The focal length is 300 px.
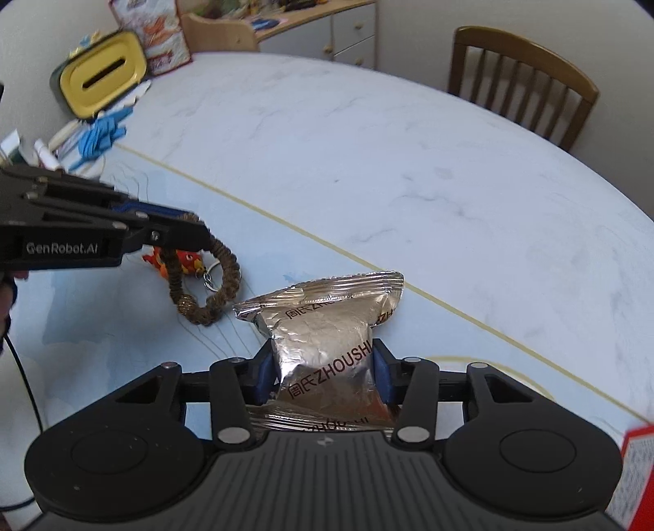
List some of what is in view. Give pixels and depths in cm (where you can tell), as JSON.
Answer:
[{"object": "white marbled oval table", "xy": [368, 163], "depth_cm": 28.2}, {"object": "pale blue patterned mat", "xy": [123, 335], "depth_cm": 20.6}, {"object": "metal ring", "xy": [209, 281]}, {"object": "shiny silver foil snack packet", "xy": [323, 327], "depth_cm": 13.4}]

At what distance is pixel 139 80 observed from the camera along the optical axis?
1.459ft

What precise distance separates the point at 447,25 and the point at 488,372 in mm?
1075

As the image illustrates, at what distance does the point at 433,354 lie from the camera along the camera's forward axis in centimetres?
18.9

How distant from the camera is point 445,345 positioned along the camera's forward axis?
19.1 cm

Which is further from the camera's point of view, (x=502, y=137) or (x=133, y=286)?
(x=502, y=137)

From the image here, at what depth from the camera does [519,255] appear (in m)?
0.222

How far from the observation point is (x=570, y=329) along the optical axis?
0.186m

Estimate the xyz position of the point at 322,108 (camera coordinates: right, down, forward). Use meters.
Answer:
(-0.002, -0.202, 0.339)

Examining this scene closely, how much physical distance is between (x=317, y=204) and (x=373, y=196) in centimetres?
5.0

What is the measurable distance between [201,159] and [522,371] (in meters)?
0.364

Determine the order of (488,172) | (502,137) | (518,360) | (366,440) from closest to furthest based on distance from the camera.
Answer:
(366,440) → (518,360) → (488,172) → (502,137)

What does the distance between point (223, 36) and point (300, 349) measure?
66.6 cm

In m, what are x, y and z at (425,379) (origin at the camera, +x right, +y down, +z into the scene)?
(0.030, 0.032, 0.085)

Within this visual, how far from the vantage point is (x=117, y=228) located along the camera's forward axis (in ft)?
0.347

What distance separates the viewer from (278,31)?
1.651 feet

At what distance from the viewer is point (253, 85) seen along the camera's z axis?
0.391m

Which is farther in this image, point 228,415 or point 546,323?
point 546,323
